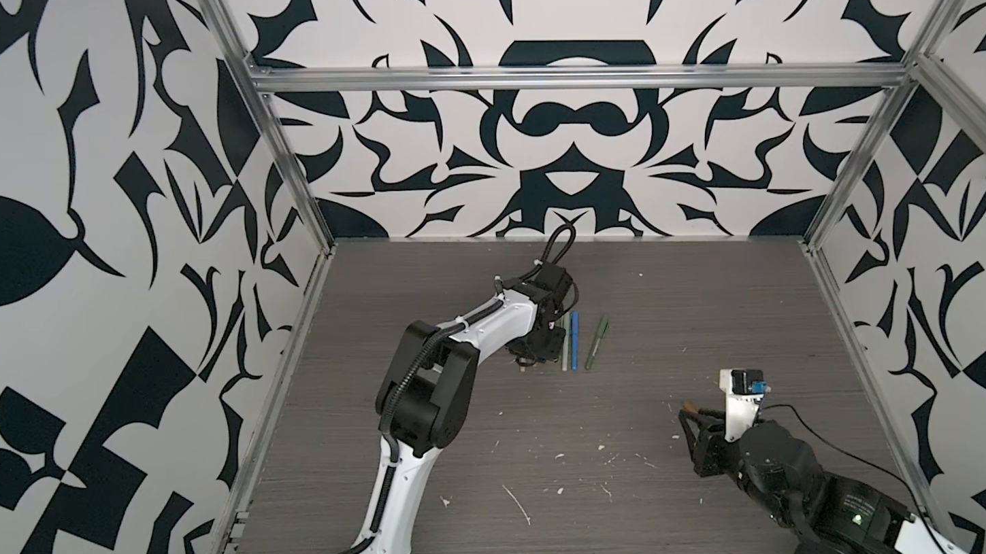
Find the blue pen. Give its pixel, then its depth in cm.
(574, 319), 109.0 cm
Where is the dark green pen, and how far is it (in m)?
(601, 332), 1.067 m
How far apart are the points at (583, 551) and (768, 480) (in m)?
0.372
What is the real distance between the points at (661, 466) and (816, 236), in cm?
73.6
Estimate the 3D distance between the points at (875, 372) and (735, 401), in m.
0.606
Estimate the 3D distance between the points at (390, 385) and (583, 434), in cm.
43.6
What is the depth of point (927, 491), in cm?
91.5
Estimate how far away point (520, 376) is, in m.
1.007
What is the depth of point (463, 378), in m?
0.577
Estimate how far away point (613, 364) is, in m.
1.026
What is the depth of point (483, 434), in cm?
93.6
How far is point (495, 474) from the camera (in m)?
0.890
